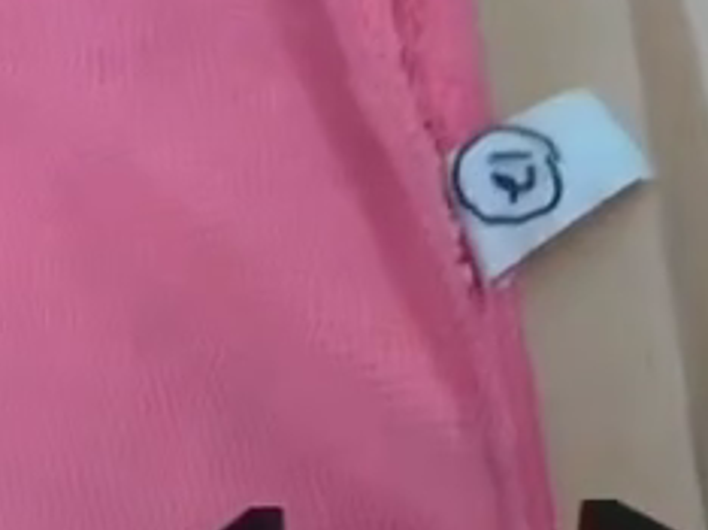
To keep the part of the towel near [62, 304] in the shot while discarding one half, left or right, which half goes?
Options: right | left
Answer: right
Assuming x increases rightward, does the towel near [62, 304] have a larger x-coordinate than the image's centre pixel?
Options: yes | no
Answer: no
